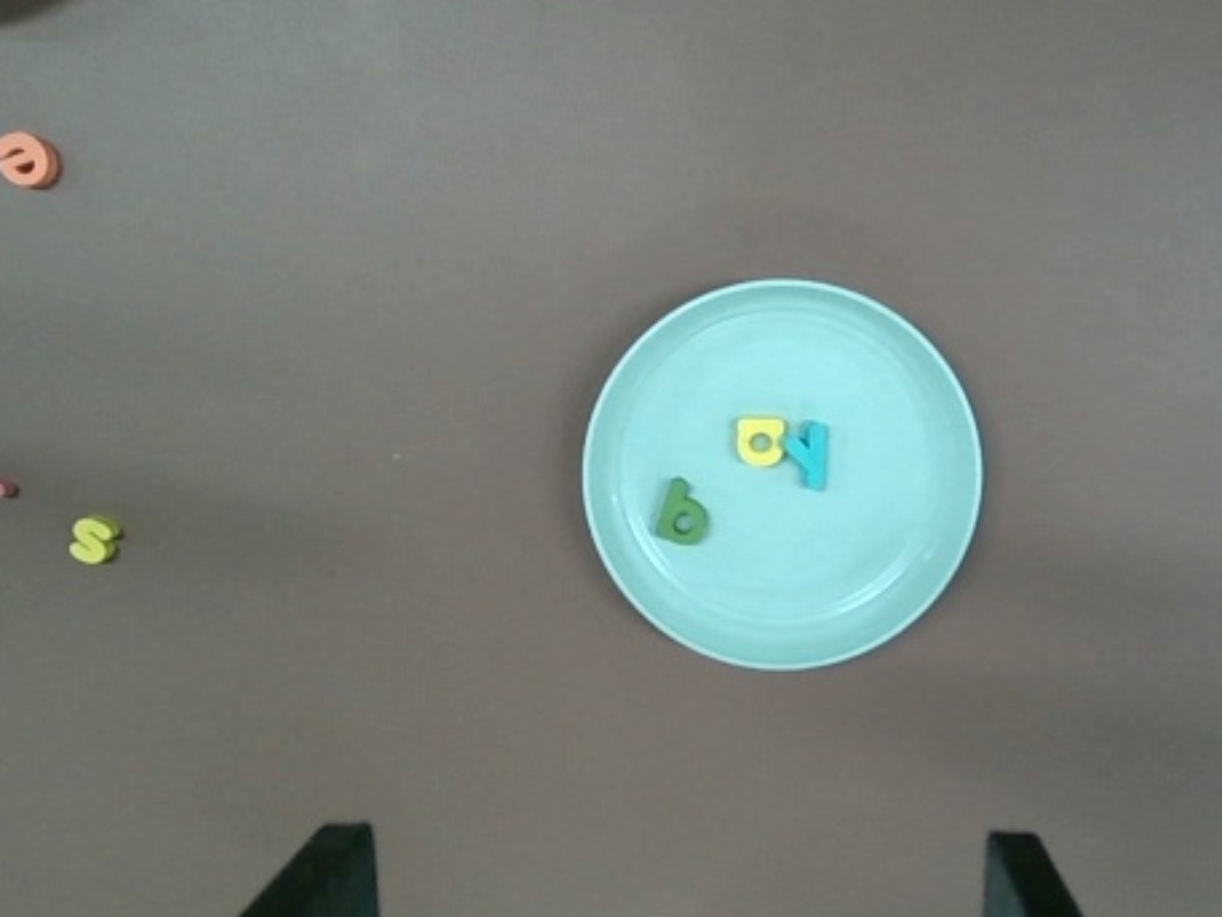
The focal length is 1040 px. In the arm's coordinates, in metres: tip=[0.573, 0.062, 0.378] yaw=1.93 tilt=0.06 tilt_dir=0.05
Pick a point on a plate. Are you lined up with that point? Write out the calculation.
Plate: at (771, 541)
Where the gripper would land: (743, 467)
Error right in the picture ≈ 0.014 m
Error up in the picture ≈ -0.039 m
Picture right, in the arm's axes = (cos(yaw), sin(yaw)) = (cos(1.93), sin(1.93)) = (-0.352, 0.936)
Picture up, in the arm's axes = (-sin(yaw), cos(yaw)) = (-0.936, -0.352)
Move = error right × picture right + error up × picture up = 0.014 × (-0.352, 0.936) + (-0.039) × (-0.936, -0.352) = (0.032, 0.027) m
Goal = tip + move = (0.573, 0.062) + (0.032, 0.027) = (0.605, 0.089) m
Distance to move = √(0.032² + 0.027²) = 0.042 m
Lined up (within 0.02 m)? 0.042 ≥ 0.02, so no
